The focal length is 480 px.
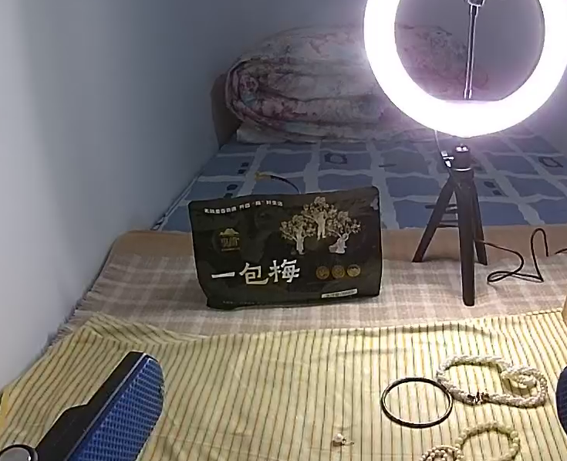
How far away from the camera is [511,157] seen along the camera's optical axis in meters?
1.183

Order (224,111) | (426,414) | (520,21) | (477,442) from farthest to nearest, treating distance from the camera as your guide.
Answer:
(224,111)
(520,21)
(426,414)
(477,442)

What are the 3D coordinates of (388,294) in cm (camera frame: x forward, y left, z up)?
(62.5, -13.9, -8.6)

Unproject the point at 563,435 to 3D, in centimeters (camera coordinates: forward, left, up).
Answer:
(36.5, -25.8, -19.9)

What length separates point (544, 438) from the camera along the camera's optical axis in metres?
0.368

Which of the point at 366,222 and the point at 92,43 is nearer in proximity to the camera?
the point at 366,222

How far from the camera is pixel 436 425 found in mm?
412

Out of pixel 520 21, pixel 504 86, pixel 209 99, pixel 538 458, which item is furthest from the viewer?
pixel 209 99

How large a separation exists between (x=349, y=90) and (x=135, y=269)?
2.731ft

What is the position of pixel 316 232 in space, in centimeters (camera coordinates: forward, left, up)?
(59.2, -4.1, -0.3)

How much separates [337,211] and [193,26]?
2.552ft

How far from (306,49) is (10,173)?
954mm

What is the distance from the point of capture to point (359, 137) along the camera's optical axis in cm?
134.0

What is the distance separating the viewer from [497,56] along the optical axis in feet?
1.658

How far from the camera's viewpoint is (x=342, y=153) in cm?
124.5

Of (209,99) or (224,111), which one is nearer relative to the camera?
(209,99)

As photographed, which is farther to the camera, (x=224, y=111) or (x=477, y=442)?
(x=224, y=111)

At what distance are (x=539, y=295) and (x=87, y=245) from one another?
2.167 ft

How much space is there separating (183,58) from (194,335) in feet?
2.420

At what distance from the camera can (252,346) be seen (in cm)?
54.1

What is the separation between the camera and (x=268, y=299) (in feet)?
2.018

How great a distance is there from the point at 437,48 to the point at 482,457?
1.124 m

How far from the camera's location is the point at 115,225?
0.778 m
